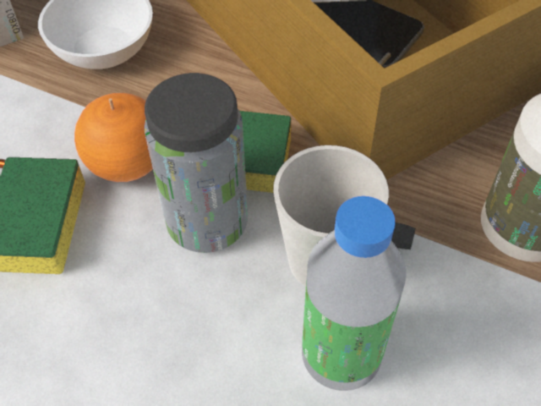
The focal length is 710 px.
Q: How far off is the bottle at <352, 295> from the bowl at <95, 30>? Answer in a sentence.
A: It's about 42.9 cm.
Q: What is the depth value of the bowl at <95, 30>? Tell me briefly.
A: About 68.9 cm from the camera.
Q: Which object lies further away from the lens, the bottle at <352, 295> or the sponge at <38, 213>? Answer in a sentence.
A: The more distant is the sponge.
